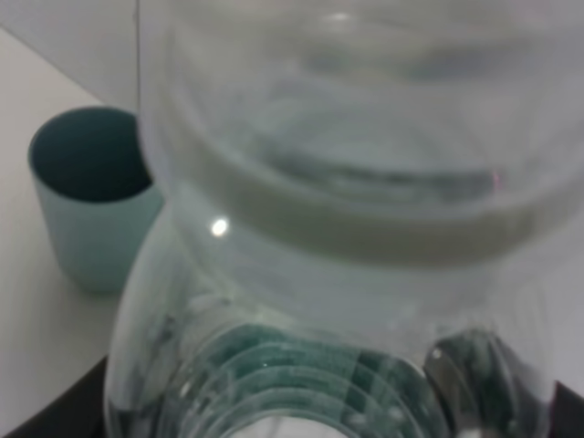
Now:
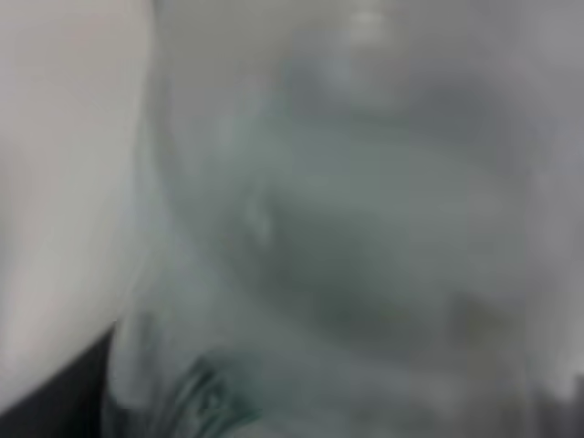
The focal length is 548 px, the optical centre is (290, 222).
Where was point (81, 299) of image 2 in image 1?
out of view
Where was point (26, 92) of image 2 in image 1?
out of view
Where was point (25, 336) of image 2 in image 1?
out of view
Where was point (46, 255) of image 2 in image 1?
out of view
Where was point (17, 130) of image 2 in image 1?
out of view
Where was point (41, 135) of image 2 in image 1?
out of view
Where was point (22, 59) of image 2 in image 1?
out of view
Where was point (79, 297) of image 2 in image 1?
out of view
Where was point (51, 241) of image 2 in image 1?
out of view
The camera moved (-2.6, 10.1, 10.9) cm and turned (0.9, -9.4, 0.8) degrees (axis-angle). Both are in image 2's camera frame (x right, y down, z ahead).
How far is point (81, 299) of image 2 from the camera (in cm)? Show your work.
Match in image 1: out of view, so can't triangulate
Depth by eye ≈ 19.5 cm
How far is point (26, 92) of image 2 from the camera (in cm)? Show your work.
Match in image 1: out of view, so can't triangulate
Depth by eye ≈ 25.6 cm
